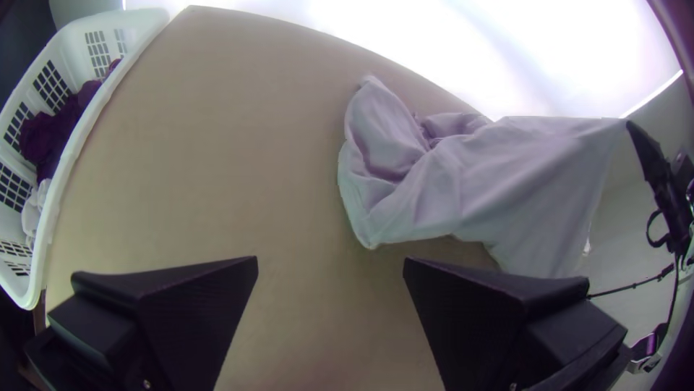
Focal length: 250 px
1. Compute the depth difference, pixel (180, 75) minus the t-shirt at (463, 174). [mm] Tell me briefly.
44 mm farther.
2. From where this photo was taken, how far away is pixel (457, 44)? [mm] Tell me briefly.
549 mm.
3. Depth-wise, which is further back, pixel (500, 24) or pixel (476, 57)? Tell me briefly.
It's pixel (476, 57).
